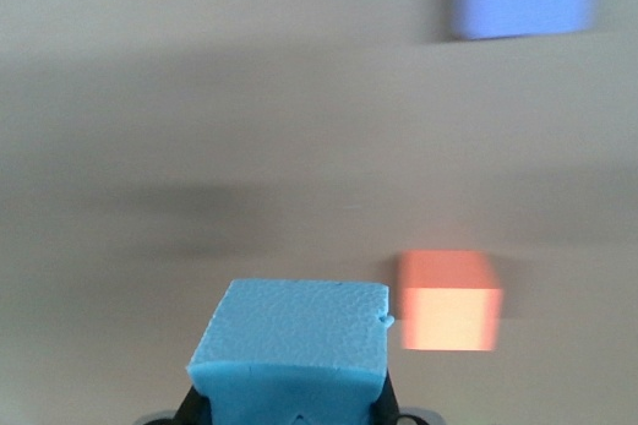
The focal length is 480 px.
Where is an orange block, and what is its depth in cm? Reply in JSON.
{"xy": [450, 289], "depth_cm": 36.1}
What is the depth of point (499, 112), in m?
0.353
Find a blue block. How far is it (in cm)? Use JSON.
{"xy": [289, 361], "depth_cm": 13.1}
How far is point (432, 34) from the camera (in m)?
0.333
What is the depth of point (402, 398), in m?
0.485
